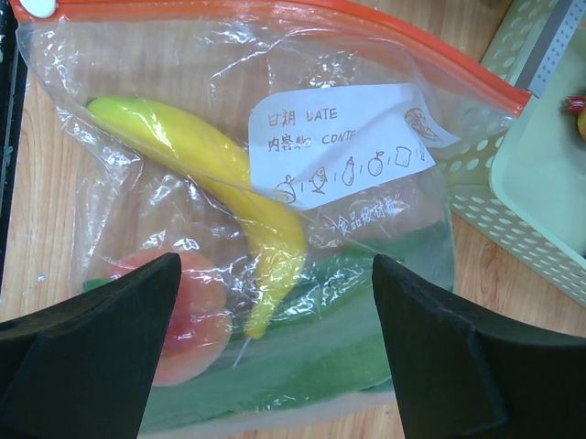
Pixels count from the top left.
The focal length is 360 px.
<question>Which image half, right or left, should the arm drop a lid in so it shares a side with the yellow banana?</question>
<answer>left</answer>
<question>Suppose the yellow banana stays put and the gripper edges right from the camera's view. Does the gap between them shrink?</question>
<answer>no</answer>
